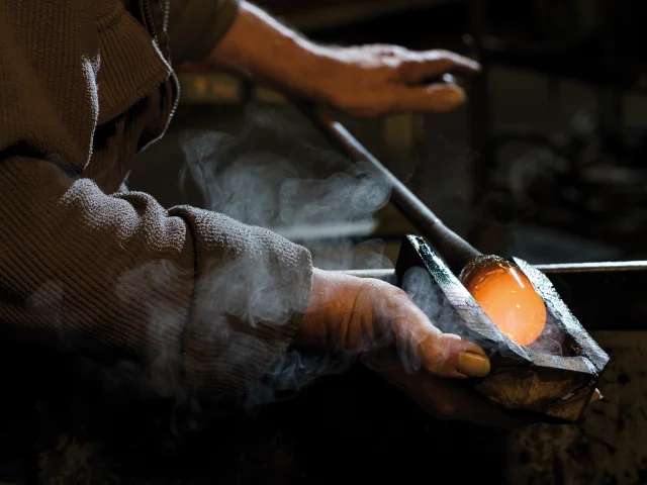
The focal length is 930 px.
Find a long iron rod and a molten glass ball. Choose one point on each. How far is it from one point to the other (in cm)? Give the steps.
Long iron rod: pixel (397, 192), depth ≈ 87.3 cm
Molten glass ball: pixel (505, 297), depth ≈ 62.3 cm
Difference in the image plane ≈ 9.9 cm
Depth difference = 87.3 - 62.3 = 25.0 cm
Distance = sqrt(difference in the image plane^2 + depth difference^2) = sqrt(9.9^2 + 25.0^2) = 26.9 cm
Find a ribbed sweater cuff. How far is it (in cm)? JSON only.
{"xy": [240, 301], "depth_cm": 58.2}
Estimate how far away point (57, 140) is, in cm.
57.5
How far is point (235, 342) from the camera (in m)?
0.583
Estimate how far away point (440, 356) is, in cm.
54.2
